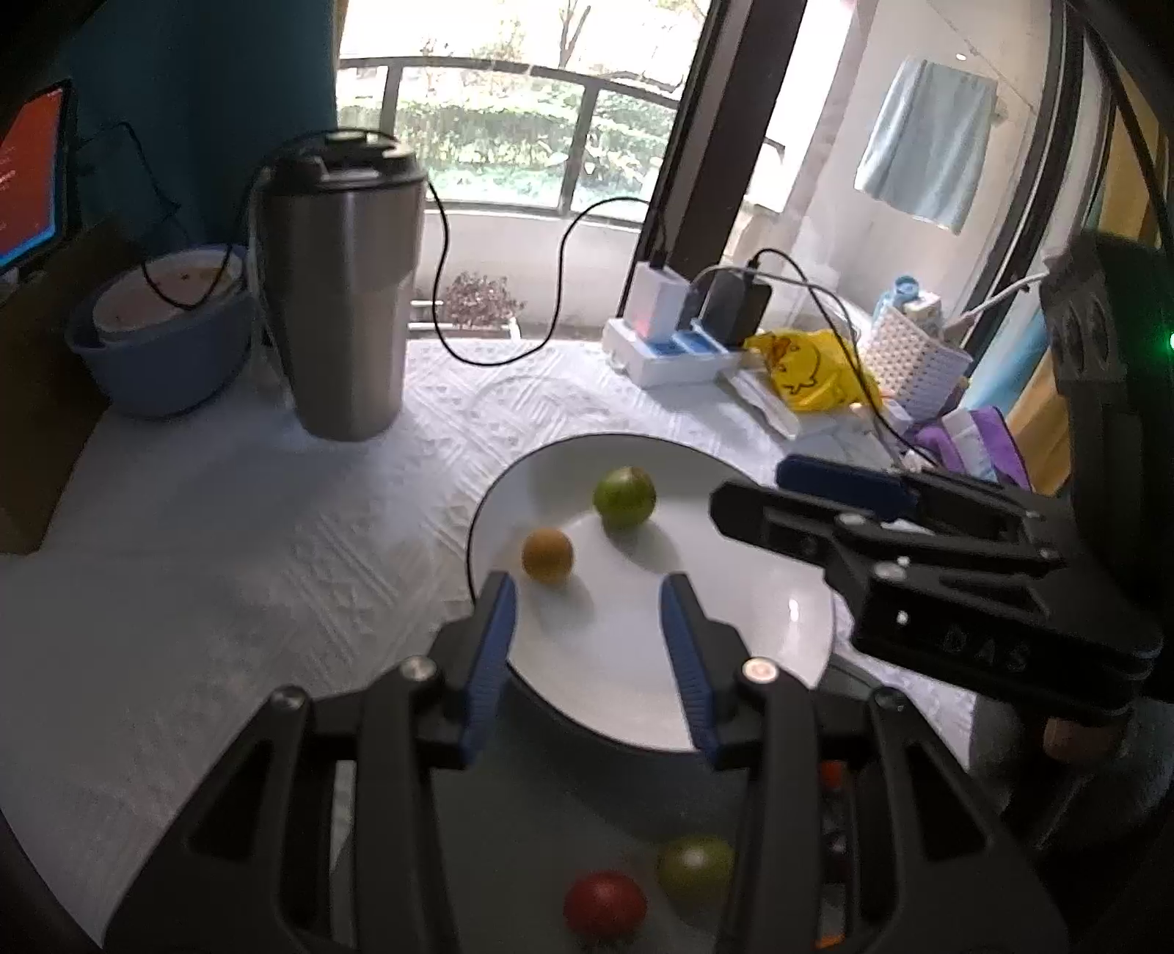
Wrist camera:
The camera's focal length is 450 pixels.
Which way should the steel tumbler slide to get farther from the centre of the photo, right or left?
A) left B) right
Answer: A)
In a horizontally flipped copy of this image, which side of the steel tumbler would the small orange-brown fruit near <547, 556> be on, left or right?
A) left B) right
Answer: A)
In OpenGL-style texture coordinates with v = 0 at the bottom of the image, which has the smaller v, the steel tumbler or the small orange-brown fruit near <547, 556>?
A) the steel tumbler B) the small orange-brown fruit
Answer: B)
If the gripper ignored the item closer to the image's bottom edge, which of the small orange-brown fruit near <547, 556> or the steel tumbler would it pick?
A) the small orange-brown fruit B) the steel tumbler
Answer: B)
